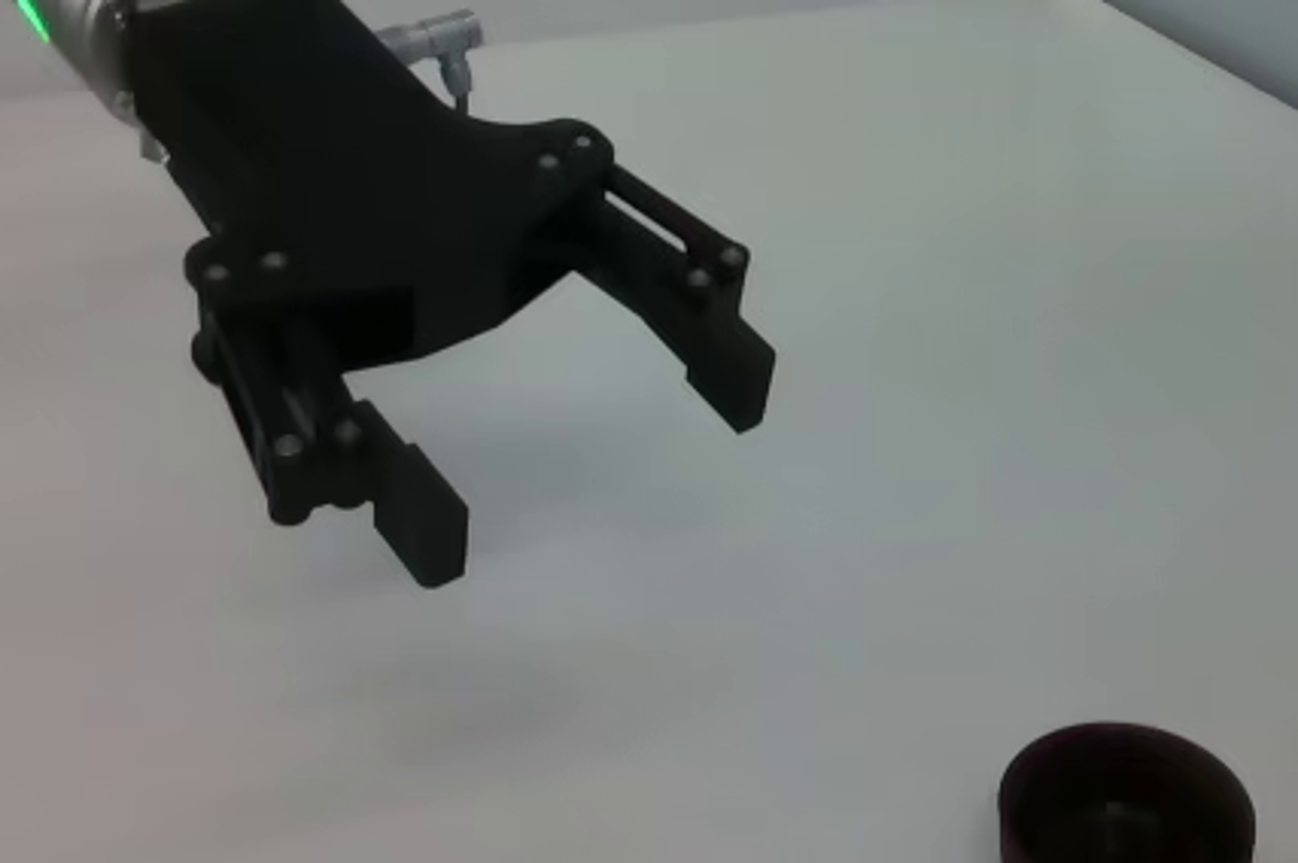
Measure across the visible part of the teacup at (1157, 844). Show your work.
Real span: about 4.9 cm
Edge pixels: (1001, 844), (1253, 844)
Apparent span = 1253 - 1001 = 252 px
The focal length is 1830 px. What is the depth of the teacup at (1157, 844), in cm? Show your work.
Distance = focal length * real span / apparent span = 1830 * 4.9 / 252 = 35.6 cm
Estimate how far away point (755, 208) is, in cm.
69.6
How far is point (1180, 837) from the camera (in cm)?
38.2
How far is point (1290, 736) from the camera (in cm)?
43.3
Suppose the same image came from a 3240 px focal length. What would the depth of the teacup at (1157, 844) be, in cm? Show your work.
Distance = focal length * real span / apparent span = 3240 * 4.9 / 252 = 63.0 cm
